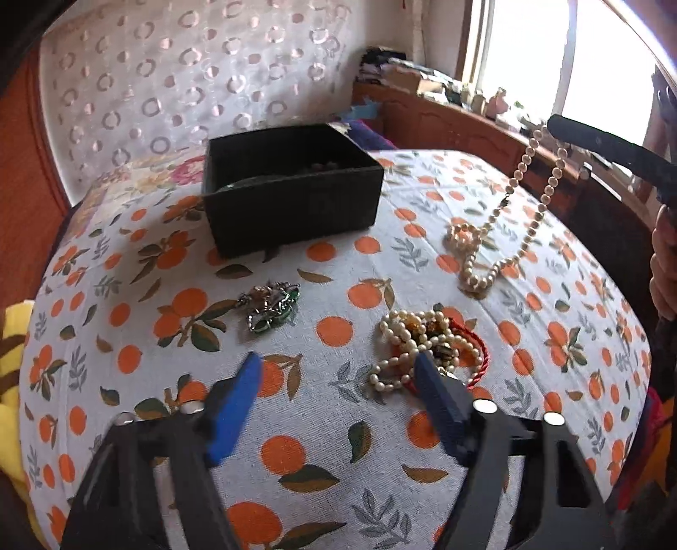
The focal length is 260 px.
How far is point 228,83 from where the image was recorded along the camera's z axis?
129.7 cm

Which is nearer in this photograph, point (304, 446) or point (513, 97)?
point (304, 446)

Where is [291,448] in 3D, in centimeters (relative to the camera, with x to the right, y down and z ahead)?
(-2.2, 7.7, 10.6)

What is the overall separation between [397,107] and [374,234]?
1782 mm

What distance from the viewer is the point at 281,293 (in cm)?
15.9

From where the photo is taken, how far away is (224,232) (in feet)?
0.525

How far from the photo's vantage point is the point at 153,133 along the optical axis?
1260 millimetres

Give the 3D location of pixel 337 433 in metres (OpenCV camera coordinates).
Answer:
(0.000, 0.071, 0.113)

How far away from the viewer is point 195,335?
0.140 metres

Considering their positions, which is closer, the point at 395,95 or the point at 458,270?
the point at 458,270

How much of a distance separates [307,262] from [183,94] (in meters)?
1.957

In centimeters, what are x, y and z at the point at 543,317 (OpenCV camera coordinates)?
(17.1, 2.5, 16.6)

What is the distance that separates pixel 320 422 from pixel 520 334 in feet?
0.498

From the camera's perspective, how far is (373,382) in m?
0.130

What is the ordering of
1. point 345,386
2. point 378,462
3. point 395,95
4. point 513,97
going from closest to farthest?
1. point 378,462
2. point 345,386
3. point 513,97
4. point 395,95

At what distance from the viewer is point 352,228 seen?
0.205 metres

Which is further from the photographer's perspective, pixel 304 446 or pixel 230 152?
pixel 230 152

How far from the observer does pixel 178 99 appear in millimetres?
1184

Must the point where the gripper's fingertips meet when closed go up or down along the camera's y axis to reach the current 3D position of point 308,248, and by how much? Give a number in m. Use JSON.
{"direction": "up", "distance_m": 0.064}

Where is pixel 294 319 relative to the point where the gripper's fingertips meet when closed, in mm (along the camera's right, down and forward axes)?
(-26, -16, 23)

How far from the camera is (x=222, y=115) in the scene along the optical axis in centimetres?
146.7

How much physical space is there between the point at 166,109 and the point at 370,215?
6.455 feet

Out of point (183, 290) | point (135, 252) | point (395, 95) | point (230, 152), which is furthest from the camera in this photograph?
point (395, 95)

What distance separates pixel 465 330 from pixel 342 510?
0.129 meters

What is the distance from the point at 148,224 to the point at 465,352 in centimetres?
29.4

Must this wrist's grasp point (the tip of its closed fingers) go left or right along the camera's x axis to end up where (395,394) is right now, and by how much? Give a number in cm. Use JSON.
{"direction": "right", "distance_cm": 3.1}

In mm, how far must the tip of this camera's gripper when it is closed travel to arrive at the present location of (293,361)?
25
